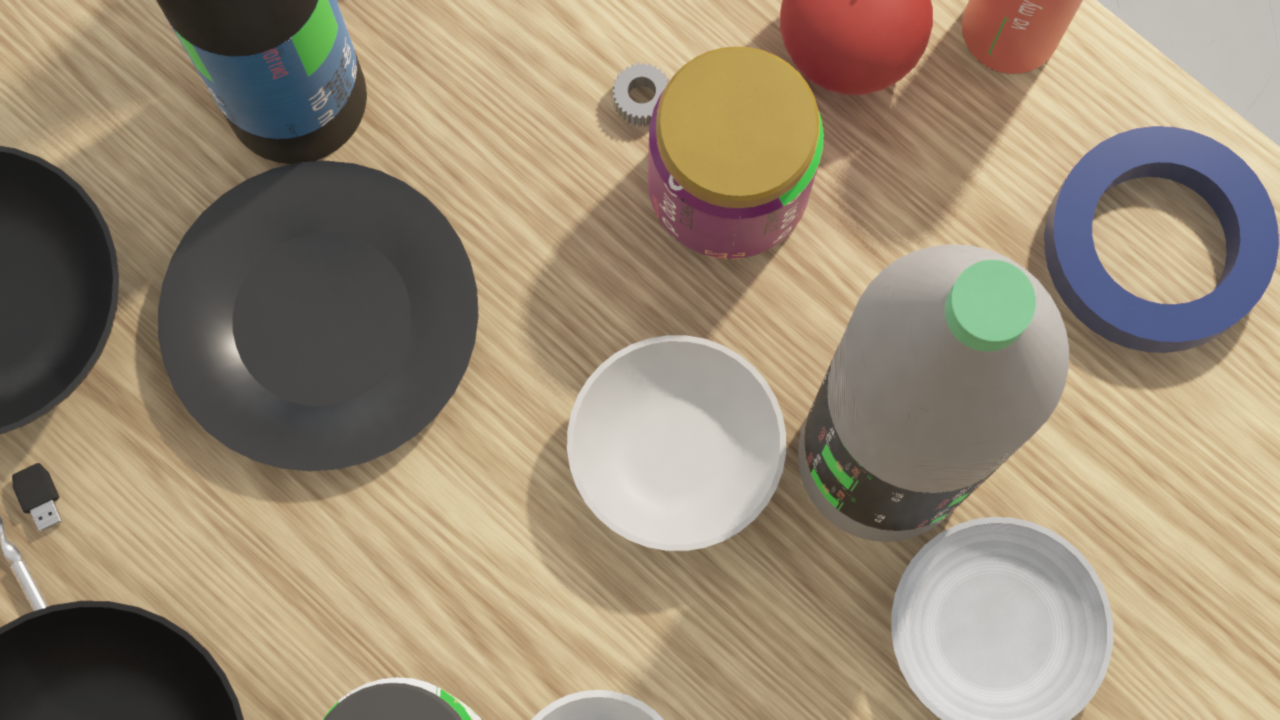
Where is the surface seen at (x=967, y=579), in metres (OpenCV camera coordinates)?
(0.165, 0.110, 0.969)

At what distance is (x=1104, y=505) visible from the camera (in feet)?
3.223

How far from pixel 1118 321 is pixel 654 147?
0.253 m

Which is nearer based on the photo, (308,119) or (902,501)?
(902,501)

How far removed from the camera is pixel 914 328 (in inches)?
28.43

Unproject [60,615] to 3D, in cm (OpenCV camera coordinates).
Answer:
(-27.8, 12.3, 92.6)

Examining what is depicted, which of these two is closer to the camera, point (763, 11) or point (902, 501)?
point (902, 501)

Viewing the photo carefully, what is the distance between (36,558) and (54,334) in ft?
0.379

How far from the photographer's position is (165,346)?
0.984 metres

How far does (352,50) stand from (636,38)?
15.7 centimetres

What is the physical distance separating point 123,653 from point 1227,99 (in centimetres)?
117.8

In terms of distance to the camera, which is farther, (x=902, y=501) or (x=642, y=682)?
(x=642, y=682)

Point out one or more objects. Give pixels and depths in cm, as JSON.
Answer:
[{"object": "bottle", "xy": [931, 390], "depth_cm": 72.6}]

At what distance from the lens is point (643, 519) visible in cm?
96.8

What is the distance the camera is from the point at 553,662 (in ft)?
3.161

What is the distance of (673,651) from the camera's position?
3.166 feet

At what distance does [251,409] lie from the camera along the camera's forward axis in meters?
0.982

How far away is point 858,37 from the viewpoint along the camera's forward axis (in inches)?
38.11
